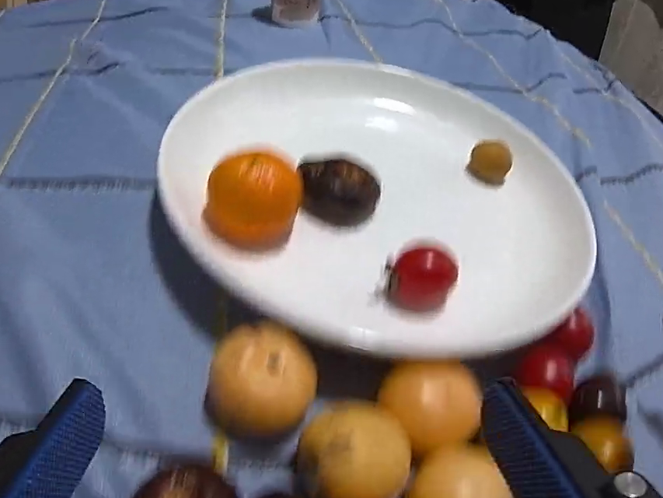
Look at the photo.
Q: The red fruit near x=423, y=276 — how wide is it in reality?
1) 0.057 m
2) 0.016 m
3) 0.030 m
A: 3
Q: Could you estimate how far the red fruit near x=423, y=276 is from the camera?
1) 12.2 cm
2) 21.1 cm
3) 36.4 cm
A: 2
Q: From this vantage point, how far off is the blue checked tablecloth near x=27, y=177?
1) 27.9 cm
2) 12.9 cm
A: 1
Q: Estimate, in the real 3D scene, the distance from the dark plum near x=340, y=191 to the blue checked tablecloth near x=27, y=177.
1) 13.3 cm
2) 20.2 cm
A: 2
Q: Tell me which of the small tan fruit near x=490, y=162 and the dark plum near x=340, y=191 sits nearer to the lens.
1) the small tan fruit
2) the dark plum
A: 2
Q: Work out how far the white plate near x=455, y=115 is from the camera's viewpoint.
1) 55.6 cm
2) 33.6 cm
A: 2
